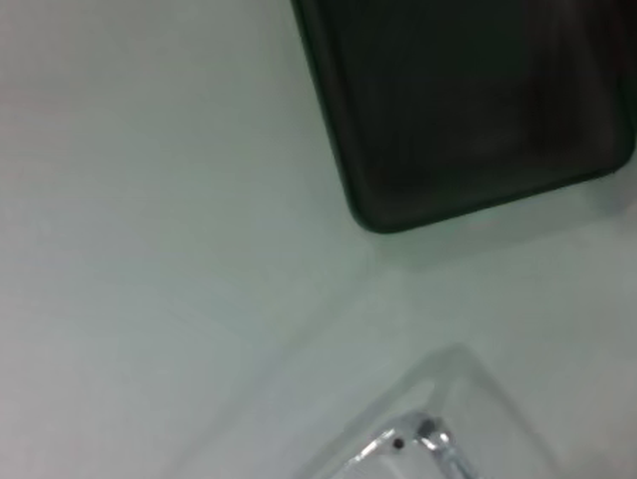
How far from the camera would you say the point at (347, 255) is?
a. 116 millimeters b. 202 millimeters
b.
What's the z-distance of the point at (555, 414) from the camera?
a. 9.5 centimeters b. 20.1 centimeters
b.
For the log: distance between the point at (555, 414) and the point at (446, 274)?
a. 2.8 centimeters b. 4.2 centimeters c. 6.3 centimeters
b.
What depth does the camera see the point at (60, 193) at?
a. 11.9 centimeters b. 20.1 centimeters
b.
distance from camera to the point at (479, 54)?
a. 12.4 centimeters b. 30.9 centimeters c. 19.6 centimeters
c.
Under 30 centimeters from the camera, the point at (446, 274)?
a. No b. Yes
b.
